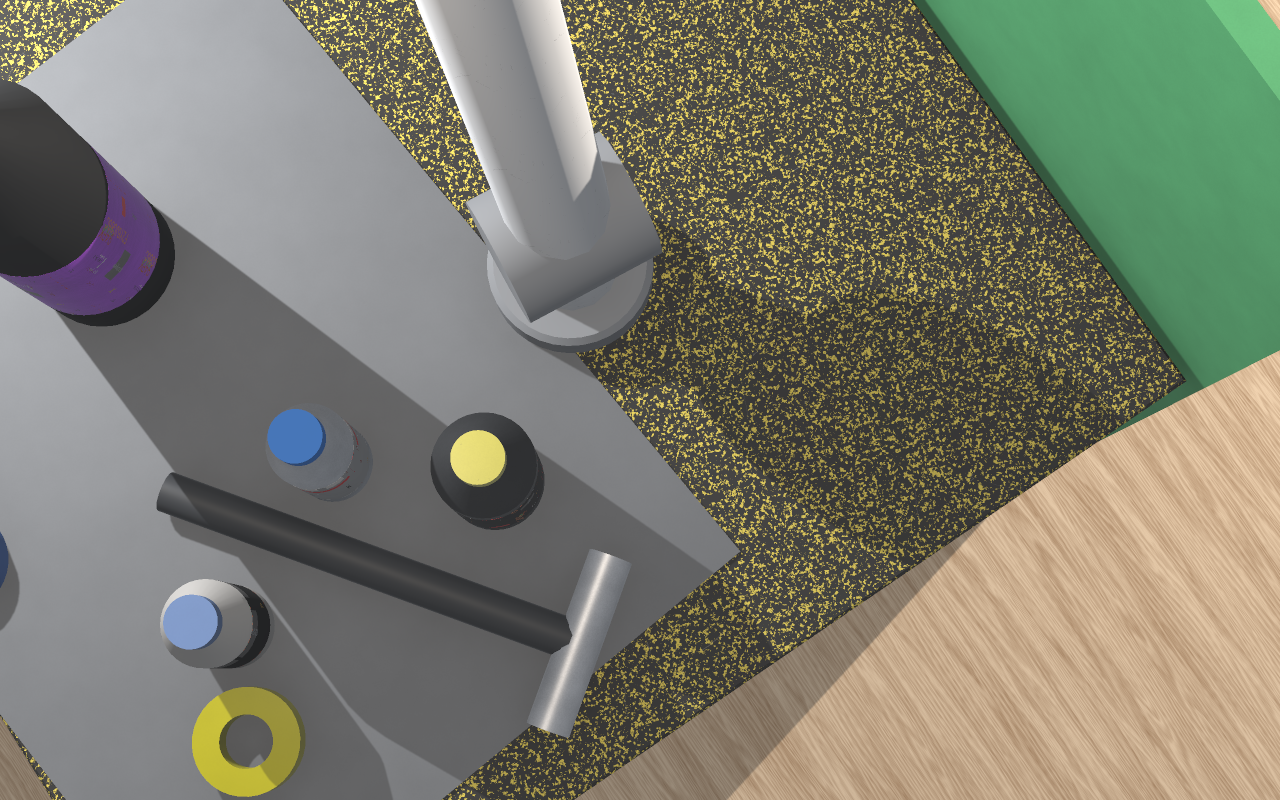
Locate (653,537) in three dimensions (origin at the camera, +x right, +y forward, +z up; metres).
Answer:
(0.008, 1.204, -0.084)

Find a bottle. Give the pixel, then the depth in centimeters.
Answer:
[318, 452], 107.7 centimeters

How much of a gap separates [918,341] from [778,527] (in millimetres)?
145

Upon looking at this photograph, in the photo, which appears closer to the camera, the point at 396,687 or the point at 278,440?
the point at 278,440

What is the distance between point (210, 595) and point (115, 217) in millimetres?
217

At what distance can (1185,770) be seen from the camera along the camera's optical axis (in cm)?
183.9

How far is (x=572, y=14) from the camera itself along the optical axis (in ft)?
4.104

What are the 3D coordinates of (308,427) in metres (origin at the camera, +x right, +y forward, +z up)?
(-0.181, 1.074, -0.015)

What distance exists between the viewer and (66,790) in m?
1.183

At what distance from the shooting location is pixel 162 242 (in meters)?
1.196

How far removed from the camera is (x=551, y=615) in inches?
46.31

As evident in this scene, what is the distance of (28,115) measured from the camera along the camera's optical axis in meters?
0.982

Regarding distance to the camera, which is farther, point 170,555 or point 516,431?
point 170,555

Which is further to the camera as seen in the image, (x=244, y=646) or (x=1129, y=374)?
(x=1129, y=374)

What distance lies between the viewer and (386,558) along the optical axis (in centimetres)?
117.9

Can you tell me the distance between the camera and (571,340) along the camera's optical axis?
3.892ft

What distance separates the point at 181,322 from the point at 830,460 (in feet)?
1.347

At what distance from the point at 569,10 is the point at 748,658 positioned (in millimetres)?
423
